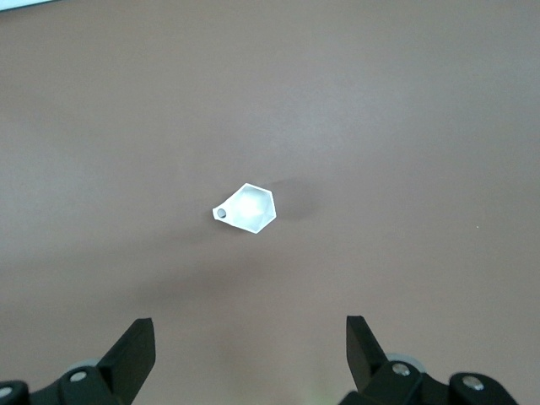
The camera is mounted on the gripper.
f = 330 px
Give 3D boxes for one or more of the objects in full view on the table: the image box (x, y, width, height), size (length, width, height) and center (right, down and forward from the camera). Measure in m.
- white plastic scoop: [213, 183, 63, 51], [0.109, 0.082, 0.052], [-0.042, 0.007, 0.627] m

